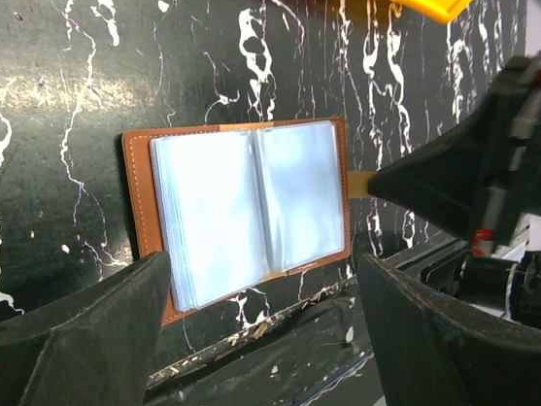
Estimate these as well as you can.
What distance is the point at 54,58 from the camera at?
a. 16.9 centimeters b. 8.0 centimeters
a. 16.9 centimeters
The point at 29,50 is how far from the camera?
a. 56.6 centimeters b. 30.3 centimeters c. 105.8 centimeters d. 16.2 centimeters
d. 16.2 centimeters
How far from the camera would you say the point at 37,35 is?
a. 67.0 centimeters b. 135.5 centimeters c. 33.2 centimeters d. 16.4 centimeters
d. 16.4 centimeters
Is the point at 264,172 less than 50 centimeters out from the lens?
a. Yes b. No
a. Yes
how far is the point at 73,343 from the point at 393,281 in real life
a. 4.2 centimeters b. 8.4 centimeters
b. 8.4 centimeters
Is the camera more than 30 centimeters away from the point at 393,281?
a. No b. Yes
a. No
